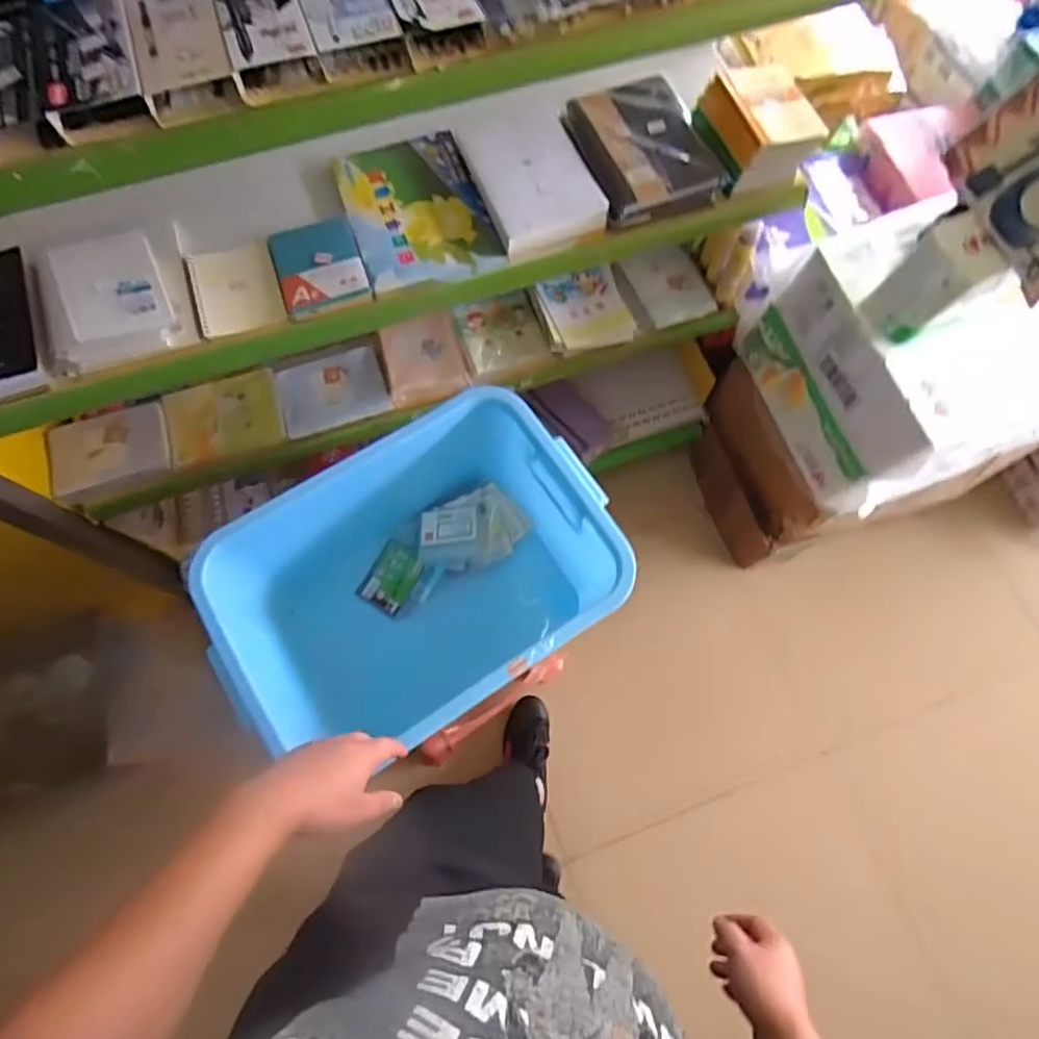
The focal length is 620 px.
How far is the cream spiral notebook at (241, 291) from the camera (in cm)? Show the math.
Edge pixels: (226, 249), (245, 332)
Physical size ~ 11.5 cm
Size in pixels = sqrt((245 - 226)**2 + (332 - 249)**2) = 85 px
Depth = focal length * physical size / size in pixels = 620 * 11.5 / 85 = 83.9 cm
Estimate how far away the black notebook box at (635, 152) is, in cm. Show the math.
Edge pixels: (616, 86), (676, 214)
Physical size ~ 20.1 cm
Size in pixels = sqrt((676 - 616)**2 + (214 - 86)**2) = 141 px
Depth = focal length * physical size / size in pixels = 620 * 20.1 / 141 = 88.4 cm
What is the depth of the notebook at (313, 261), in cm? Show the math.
Edge pixels: (306, 224), (331, 308)
Physical size ~ 11.9 cm
Size in pixels = sqrt((331 - 306)**2 + (308 - 224)**2) = 88 px
Depth = focal length * physical size / size in pixels = 620 * 11.9 / 88 = 83.8 cm
